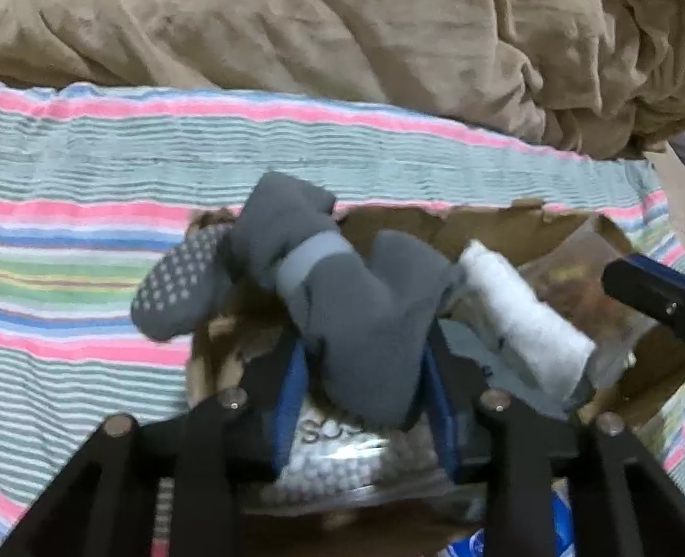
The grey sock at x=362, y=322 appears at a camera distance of 10.3 cm.
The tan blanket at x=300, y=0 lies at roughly 24.6 cm from the camera.
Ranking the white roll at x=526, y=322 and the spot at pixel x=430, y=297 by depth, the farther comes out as the white roll at x=526, y=322.
